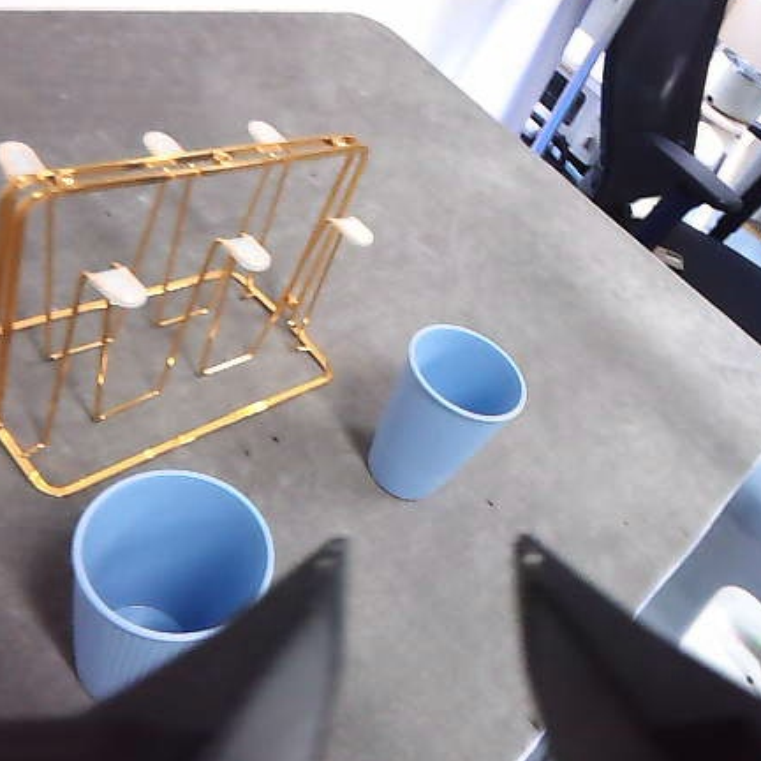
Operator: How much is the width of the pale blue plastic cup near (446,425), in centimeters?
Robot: 7.1 cm
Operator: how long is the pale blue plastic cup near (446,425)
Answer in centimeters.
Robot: 12.3 cm
